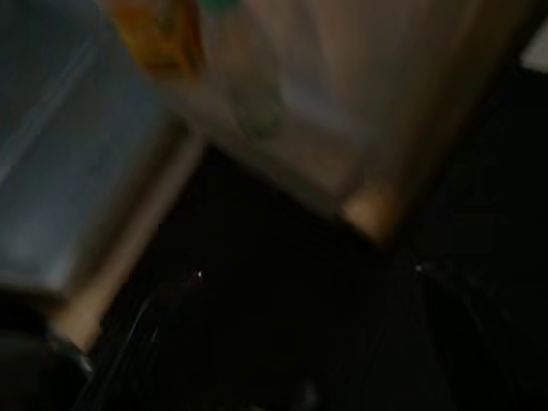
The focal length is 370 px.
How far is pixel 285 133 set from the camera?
0.329m

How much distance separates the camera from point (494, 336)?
70 millimetres

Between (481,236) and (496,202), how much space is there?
3.0 centimetres

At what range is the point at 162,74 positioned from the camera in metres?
0.390

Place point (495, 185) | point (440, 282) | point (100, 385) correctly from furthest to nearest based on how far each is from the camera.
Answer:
point (495, 185)
point (440, 282)
point (100, 385)

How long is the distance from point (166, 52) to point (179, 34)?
0.074 feet

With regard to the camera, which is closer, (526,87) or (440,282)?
(440,282)

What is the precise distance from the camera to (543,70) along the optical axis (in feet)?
0.992

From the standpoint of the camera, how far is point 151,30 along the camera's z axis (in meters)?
0.342

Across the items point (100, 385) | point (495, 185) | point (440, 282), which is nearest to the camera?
point (100, 385)

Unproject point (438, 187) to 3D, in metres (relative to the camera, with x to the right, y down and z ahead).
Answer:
(0.132, -0.014, 0.297)

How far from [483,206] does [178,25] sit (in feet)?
1.008

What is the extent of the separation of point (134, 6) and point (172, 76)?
3.18 inches

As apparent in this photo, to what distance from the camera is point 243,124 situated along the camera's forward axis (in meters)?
0.333

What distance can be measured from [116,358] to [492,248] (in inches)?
10.87

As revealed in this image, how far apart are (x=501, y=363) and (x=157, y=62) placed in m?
0.386

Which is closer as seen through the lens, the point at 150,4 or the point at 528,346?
the point at 528,346

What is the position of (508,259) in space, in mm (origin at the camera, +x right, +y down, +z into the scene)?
(168, 39, 265)

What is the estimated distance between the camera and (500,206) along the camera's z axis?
0.279 m

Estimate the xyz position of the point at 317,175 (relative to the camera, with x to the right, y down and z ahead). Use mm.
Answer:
(37, -26, 321)

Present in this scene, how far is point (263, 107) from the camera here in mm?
328

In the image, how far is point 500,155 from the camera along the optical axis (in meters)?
0.292

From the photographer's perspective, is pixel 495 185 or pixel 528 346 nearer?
pixel 528 346
